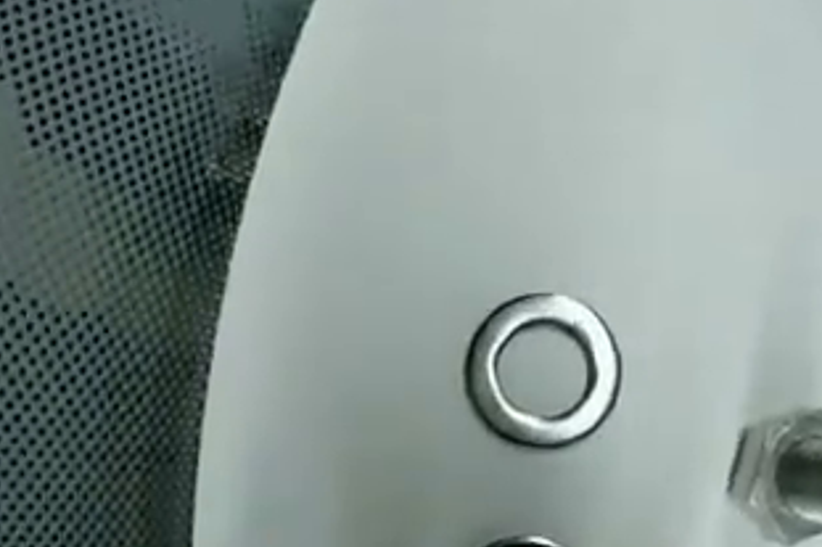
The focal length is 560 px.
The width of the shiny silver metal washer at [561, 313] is 37mm.
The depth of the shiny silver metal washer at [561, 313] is 135mm.
